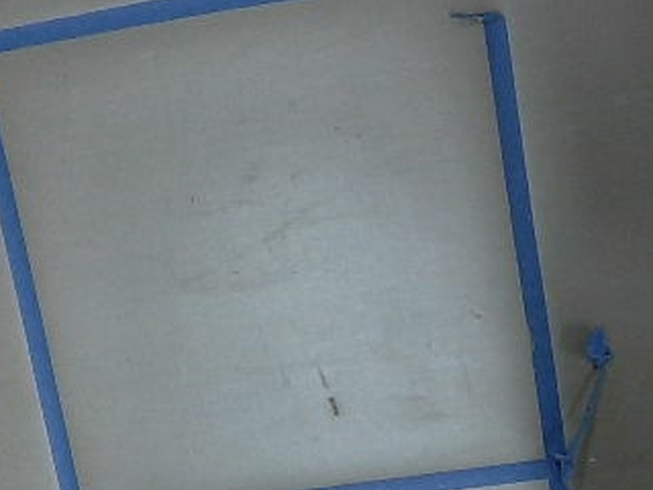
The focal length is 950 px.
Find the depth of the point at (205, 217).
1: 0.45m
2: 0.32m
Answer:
1
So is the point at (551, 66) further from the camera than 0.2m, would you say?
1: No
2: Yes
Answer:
2
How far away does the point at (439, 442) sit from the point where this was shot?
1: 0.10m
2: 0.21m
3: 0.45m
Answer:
3
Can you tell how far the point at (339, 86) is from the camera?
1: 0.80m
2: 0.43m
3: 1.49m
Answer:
2
